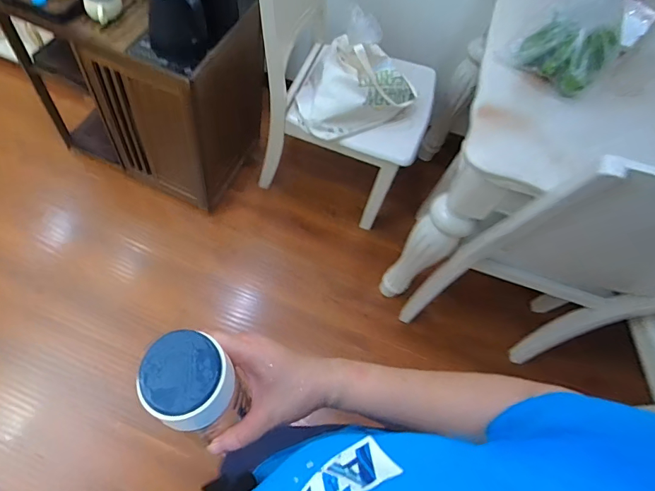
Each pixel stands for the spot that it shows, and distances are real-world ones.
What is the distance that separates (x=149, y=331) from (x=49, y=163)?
3.063ft

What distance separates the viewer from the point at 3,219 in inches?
57.29

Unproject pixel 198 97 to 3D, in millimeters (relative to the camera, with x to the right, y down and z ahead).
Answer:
(-325, -373, 970)

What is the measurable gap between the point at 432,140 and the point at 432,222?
0.750m

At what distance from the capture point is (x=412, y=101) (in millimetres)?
1198

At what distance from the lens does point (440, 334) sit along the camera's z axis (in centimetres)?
154.4

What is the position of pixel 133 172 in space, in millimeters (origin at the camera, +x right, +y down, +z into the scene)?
(-726, -274, 1429)

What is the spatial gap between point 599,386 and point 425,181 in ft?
2.983

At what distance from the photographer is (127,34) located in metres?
0.959

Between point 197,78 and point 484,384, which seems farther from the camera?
point 197,78

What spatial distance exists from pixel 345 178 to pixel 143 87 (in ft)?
2.840

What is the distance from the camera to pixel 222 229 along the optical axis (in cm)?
146.1

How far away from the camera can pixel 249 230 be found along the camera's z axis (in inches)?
57.35

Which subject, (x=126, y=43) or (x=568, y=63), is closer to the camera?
(x=568, y=63)

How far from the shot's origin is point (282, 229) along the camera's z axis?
4.795 ft

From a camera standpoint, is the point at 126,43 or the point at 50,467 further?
the point at 50,467

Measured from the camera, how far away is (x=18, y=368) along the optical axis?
118.8 cm

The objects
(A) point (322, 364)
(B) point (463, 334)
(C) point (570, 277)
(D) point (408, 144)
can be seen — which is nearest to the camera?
(A) point (322, 364)

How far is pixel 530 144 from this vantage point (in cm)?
79.9

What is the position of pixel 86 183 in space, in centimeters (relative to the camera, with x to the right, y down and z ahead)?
(-103.0, -26.8, 161.4)

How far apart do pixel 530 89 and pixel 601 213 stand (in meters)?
0.284

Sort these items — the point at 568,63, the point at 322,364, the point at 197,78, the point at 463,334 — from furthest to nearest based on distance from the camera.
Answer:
the point at 463,334
the point at 197,78
the point at 568,63
the point at 322,364

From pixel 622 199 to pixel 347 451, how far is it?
0.720m
